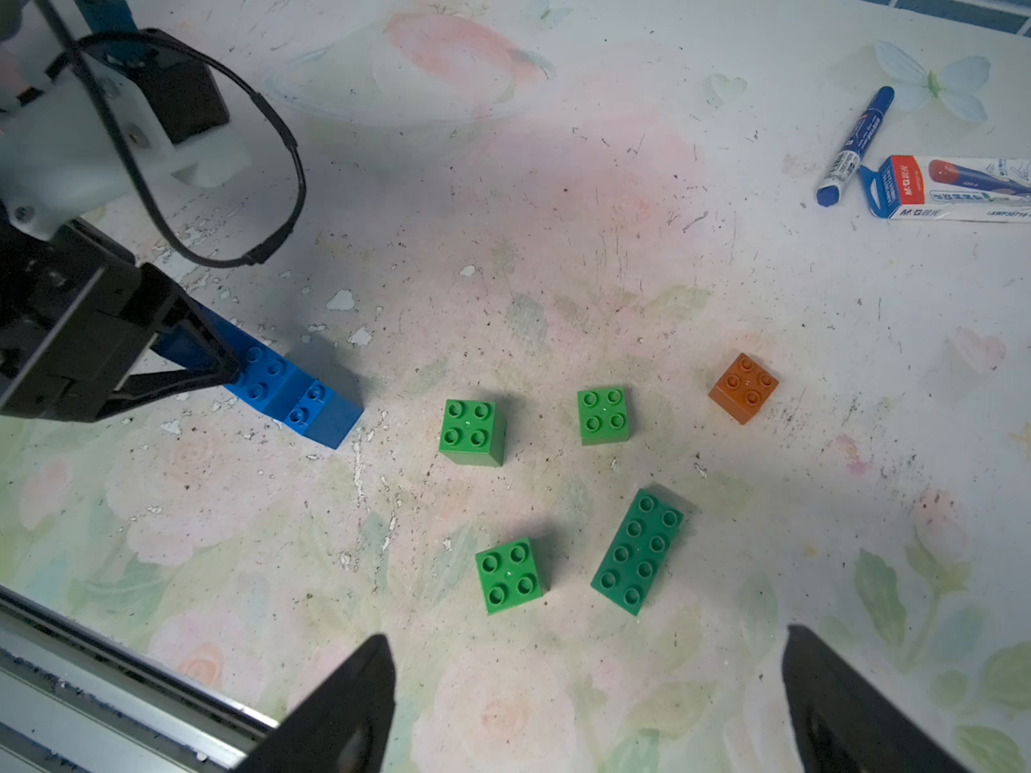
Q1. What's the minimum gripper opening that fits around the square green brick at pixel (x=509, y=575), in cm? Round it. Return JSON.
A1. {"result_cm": 3}

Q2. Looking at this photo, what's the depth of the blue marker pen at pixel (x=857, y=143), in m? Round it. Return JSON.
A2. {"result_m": 0.35}

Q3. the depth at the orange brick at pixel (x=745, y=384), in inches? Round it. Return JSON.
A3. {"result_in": 11}

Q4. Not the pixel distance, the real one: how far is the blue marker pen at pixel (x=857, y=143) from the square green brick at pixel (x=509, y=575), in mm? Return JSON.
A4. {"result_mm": 398}

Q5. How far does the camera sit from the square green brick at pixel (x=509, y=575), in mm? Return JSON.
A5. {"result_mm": 242}

